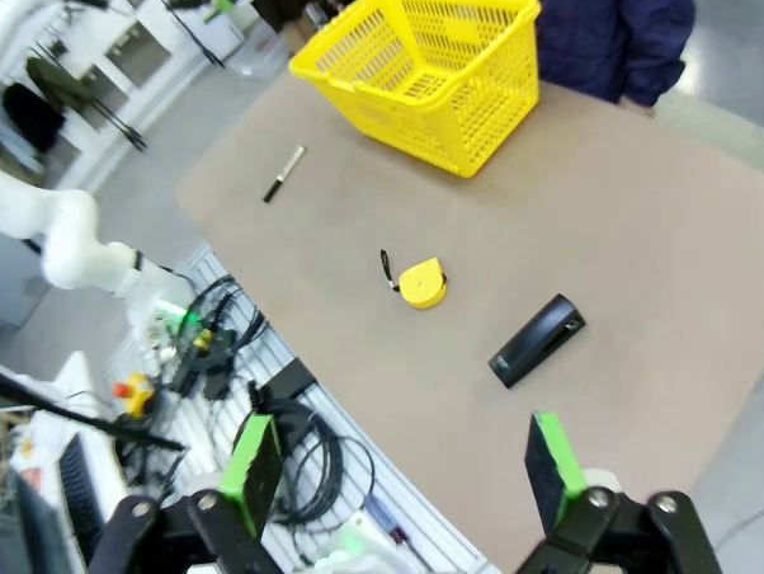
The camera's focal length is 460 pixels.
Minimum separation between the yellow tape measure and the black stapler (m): 0.123
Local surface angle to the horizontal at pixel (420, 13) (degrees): 82
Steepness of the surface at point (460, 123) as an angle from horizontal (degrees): 79
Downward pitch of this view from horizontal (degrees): 51
